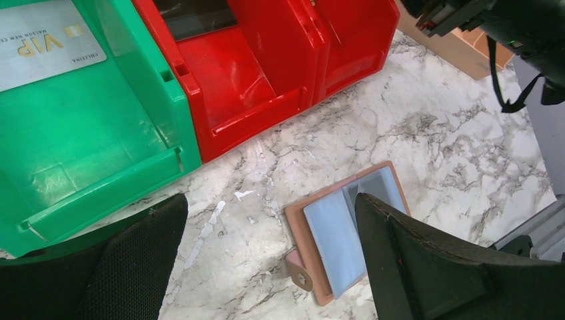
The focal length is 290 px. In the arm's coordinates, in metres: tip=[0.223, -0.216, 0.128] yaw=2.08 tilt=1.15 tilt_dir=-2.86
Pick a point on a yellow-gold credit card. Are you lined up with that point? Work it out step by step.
Yellow-gold credit card: at (50, 46)
Going straight down, the gripper lands at: (214, 211)
Offset right in the picture ≈ -0.130 m
Offset up in the picture ≈ 0.118 m
Picture right, in the arm's axes = (cos(yaw), sin(yaw)) = (cos(2.08), sin(2.08)) = (-0.487, 0.873)
Picture up, in the arm's axes = (-sin(yaw), cos(yaw)) = (-0.873, -0.487)
Move = offset right × picture right + offset up × picture up = -0.130 × (-0.487, 0.873) + 0.118 × (-0.873, -0.487) = (-0.040, -0.171) m
New position = tip + move = (0.223, -0.216) + (-0.040, -0.171) = (0.183, -0.387) m
Length of the move = √((-0.040)² + (-0.171)²) = 0.176 m
Lined up (within 0.02 m)? 0.176 ≥ 0.02, so no
